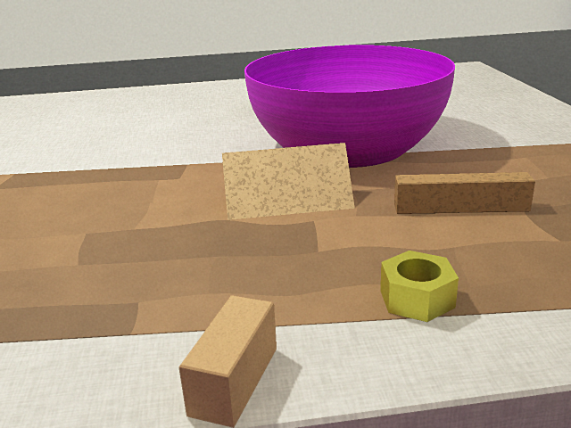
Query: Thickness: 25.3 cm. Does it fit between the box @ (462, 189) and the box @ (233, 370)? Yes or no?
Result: no
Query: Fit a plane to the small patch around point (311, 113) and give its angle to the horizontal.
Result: 82 degrees
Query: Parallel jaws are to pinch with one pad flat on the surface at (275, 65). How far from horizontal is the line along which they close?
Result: 5 degrees
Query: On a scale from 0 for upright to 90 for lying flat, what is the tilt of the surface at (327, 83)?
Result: 22 degrees
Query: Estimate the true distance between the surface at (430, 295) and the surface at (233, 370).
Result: 12.1 cm
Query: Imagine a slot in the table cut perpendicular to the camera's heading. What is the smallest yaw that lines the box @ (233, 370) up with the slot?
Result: 71 degrees
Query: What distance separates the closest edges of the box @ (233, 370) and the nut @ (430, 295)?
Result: 6.9 cm
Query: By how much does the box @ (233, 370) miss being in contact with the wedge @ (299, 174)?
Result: 14.6 cm
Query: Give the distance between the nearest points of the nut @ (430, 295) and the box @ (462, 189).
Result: 8.9 cm
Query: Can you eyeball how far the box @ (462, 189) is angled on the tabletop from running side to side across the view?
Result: 2 degrees
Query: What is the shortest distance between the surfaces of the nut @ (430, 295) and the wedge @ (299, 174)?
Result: 10.4 cm
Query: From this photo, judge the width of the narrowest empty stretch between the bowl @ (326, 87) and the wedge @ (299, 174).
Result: 1.4 cm
